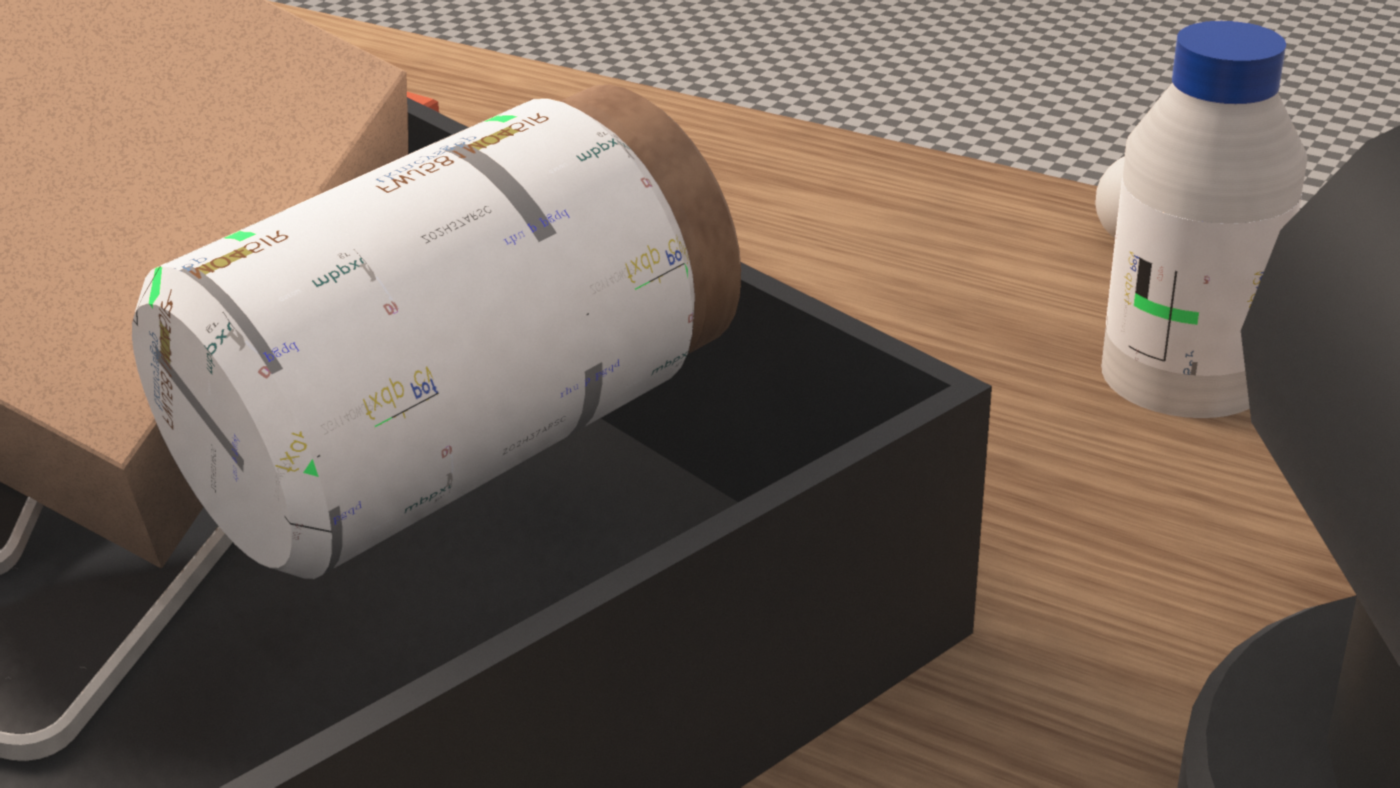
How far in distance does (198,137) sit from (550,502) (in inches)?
5.54

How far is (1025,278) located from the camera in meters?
0.654

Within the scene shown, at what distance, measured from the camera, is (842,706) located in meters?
0.464

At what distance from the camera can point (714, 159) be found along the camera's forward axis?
2.423ft

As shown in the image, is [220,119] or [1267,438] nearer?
[1267,438]

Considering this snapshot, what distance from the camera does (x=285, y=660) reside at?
1.589 ft

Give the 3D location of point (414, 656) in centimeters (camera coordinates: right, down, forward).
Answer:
(-7.2, 6.6, 48.5)

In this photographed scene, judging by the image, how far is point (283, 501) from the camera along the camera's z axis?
39.7 centimetres

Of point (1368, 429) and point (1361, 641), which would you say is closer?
point (1368, 429)

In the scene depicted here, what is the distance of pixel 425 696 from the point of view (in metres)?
0.363

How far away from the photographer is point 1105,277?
2.145 ft

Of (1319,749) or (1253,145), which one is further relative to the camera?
(1253,145)

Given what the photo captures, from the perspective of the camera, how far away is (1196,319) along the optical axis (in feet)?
1.840

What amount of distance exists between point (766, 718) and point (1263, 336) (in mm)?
143

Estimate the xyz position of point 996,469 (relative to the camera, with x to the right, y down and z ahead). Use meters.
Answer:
(0.086, 0.022, 0.557)

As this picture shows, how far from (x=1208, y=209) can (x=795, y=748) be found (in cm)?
20.1

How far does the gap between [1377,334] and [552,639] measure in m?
0.166

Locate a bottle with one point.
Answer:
(1200, 222)
